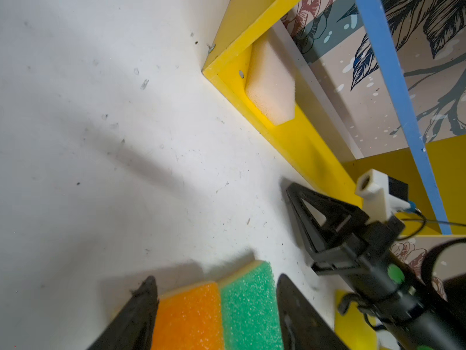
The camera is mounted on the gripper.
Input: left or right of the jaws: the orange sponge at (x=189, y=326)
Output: Left
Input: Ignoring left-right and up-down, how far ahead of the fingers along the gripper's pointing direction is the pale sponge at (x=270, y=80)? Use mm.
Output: Approx. 201mm
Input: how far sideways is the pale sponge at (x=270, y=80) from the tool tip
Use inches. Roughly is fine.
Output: Right: 3in
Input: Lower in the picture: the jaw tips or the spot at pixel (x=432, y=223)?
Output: The jaw tips
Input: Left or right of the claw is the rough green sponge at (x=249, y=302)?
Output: Right
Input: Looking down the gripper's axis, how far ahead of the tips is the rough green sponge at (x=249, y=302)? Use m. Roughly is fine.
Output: Approx. 0.04m
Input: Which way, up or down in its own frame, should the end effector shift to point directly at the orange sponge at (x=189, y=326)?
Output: Down
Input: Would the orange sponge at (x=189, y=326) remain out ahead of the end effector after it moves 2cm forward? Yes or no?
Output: No
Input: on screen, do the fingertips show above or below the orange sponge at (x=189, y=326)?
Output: Above
